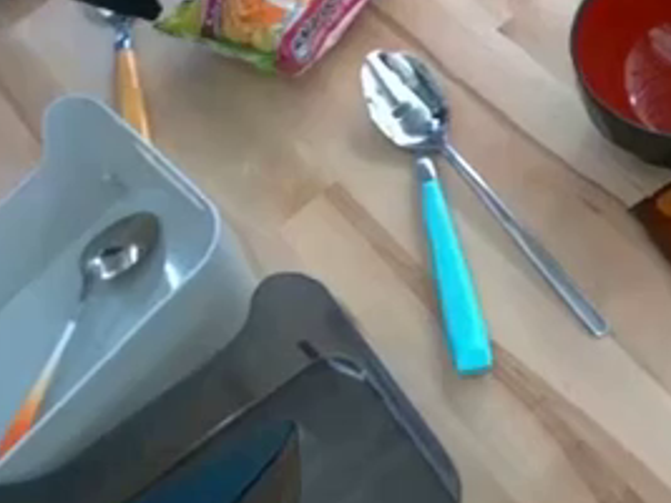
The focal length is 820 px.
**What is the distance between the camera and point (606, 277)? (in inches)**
15.9in or so.

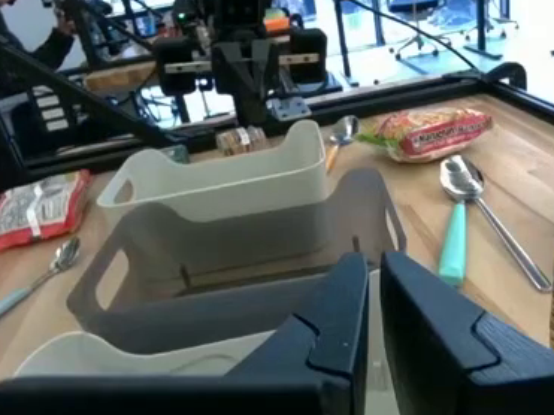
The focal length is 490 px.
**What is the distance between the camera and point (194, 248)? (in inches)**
16.0in or so.

